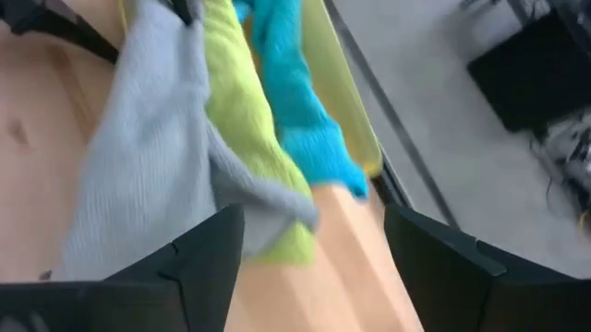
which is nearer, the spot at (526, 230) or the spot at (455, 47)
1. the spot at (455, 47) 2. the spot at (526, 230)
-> 2. the spot at (526, 230)
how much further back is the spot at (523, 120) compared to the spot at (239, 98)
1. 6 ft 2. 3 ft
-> 1. 6 ft
